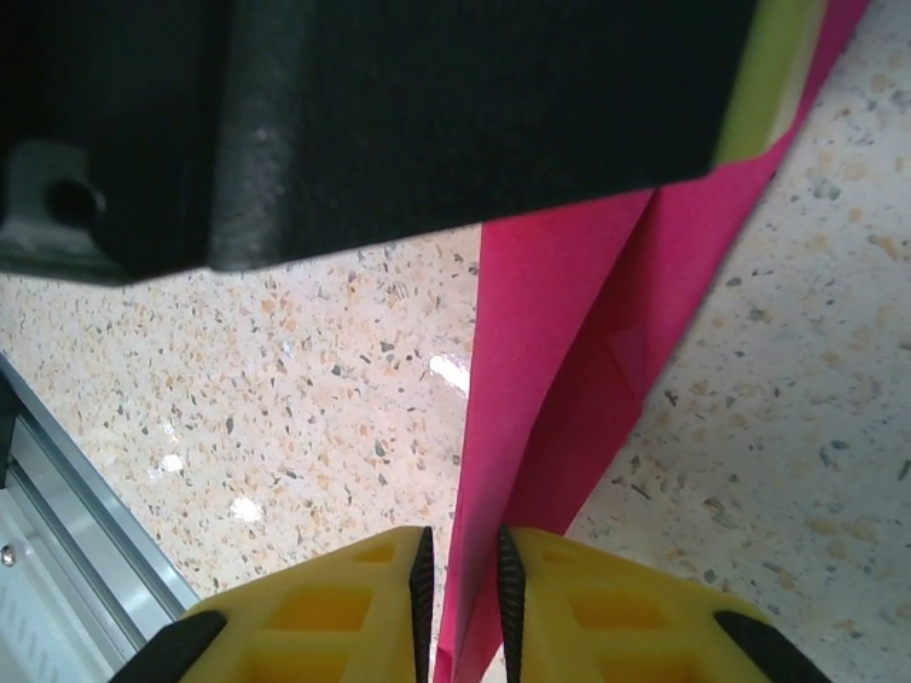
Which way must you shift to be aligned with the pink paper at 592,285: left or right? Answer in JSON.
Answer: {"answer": "right"}
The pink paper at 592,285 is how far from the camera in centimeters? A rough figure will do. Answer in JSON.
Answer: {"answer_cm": 10}
